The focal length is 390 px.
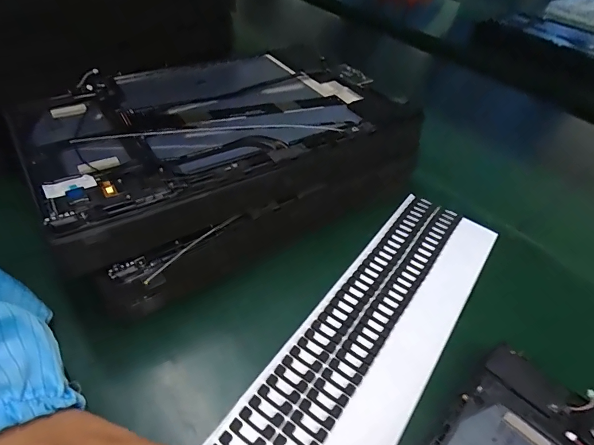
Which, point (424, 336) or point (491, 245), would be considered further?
point (491, 245)

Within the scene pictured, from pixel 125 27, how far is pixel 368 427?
0.38m

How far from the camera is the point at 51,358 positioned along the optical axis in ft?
0.56

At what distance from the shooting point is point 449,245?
0.29m

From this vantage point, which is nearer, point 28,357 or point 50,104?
point 28,357

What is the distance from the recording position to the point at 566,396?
0.19 meters

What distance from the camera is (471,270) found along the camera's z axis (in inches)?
10.71

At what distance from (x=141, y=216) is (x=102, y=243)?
0.070 feet

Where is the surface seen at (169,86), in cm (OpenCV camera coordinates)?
(-9.3, -9.9, 28.7)

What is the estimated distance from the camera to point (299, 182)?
0.24 m

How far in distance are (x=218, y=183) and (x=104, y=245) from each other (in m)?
0.06

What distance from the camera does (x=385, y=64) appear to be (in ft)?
4.41

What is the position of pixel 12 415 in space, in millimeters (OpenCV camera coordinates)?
(-106, 72, 144)

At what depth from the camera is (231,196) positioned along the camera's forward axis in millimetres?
216

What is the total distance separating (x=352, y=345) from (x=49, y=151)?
0.663 ft

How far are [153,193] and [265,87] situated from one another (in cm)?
13.7

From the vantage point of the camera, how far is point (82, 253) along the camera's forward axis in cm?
18.2

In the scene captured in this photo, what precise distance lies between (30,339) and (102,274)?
4.2cm

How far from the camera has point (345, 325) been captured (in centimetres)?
23.1

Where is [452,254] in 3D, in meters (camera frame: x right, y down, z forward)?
(0.113, 0.023, 0.281)

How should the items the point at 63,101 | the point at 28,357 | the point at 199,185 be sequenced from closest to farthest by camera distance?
the point at 28,357, the point at 199,185, the point at 63,101

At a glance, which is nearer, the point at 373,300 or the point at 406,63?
the point at 373,300

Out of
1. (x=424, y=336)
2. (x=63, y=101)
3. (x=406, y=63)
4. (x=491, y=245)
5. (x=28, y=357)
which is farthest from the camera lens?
(x=406, y=63)
